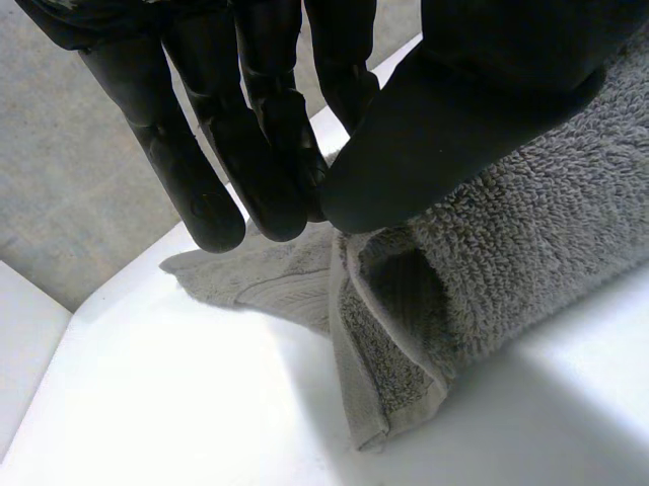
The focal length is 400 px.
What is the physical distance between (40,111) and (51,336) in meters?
0.32

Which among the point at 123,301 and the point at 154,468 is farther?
the point at 123,301

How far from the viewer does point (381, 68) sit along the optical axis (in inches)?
26.16

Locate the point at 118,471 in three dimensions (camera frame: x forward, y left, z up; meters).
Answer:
(0.247, 0.130, -0.141)

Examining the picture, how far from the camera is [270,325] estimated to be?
0.882ft

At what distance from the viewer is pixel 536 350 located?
0.495 ft

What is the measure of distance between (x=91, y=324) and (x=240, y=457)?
0.42 meters

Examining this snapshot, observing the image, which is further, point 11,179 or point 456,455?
point 11,179

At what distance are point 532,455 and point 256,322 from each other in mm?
194

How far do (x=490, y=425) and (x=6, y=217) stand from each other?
2.288 feet

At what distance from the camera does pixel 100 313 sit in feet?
1.76

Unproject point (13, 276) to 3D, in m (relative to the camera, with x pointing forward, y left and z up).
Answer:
(0.589, 0.465, -0.046)

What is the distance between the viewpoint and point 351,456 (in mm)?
161

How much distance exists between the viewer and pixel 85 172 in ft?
1.96

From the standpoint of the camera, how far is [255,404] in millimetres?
218

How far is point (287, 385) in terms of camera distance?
21.4cm

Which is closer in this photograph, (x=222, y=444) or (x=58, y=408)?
(x=222, y=444)

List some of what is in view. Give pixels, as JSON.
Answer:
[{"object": "towel", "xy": [526, 263]}]
